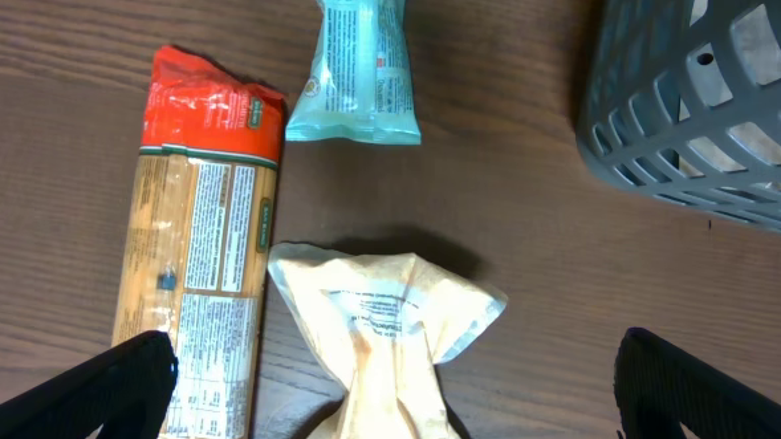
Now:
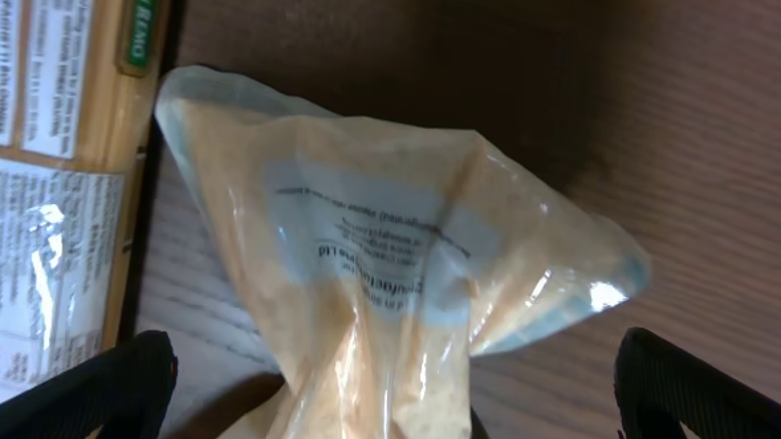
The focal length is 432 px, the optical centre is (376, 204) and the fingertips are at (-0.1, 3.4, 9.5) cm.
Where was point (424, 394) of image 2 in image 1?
[411, 383]
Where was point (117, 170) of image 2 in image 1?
[255, 295]
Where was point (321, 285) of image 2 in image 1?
[354, 335]
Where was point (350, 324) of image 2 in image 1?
[370, 351]
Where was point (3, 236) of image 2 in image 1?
[212, 331]
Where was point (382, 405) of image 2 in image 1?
[392, 390]
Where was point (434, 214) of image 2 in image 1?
[400, 291]
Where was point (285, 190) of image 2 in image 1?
[333, 292]
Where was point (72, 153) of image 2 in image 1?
[240, 289]
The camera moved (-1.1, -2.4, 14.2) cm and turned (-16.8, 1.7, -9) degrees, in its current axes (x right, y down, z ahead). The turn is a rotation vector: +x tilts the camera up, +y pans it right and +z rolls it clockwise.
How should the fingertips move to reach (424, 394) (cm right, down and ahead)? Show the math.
Same point in image 1: (411, 383)
Lens distortion: small
Corrected for the turn = (411, 383) rotated by (16.8, -1.7, 9) degrees = (379, 249)
Disparity in y = 249 - 394 = -145 px
Pixels from centre = 249 - 204 = 45 px
Depth = (focal length · move down - pixels from centre · move ahead) / disparity = (432 · (-2.4) - 45 · 14.2) / (-145) = (-1036.8 - 639) / (-145) = -1675.8 / (-145) = 11.6 cm
Right of the camera = (x - centre x) · depth / focal length = (424 - 376) · 11.6 / 432 = 1.3 cm
Down from the camera = (y - centre y) · depth / focal length = (394 - 204) · 11.6 / 432 = 5.1 cm
From the fingertips = (right, down, depth) - fingertips = (1.3, 5.1, 11.6) - (-0.1, 3.4, 9.5) = (1.4, 1.7, 2.1) cm
Would the fingertips close on that exact spot? no
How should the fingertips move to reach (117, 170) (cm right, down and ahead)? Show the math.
Same point in image 1: (255, 295)
Lens distortion: small
Corrected for the turn = (255, 295) rotated by (16.8, -1.7, 9) degrees = (240, 147)
Disparity in x = 240 - 117 = 123 px
Pixels from centre = 240 - 376 = -136 px
Depth = (focal length · move right - pixels from centre · move ahead) / disparity = (432 · (-1.1) - (-136) · 14.2) / 123 = (-475.2 - (-1931.2)) / 123 = 1456 / 123 = 11.8 cm
Right of the camera = (x - centre x) · depth / focal length = (117 - 376) · 11.8 / 432 = -7.1 cm
Down from the camera = (y - centre y) · depth / focal length = (170 - 204) · 11.8 / 432 = -0.9 cm
From the fingertips = (right, down, depth) - fingertips = (-7.1, -0.9, 11.8) - (-0.1, 3.4, 9.5) = (-7.0, -4.3, 2.3) cm
Would the fingertips close on that exact spot? no
